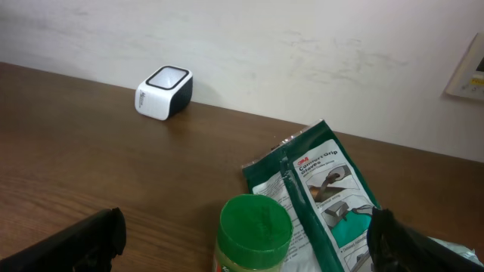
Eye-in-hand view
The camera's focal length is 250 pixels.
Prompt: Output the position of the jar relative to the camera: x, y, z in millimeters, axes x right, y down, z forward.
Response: 14, 78, 210

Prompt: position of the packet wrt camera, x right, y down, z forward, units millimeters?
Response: 89, 58, 266

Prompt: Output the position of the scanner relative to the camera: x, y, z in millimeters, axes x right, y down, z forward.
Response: -159, -89, 513

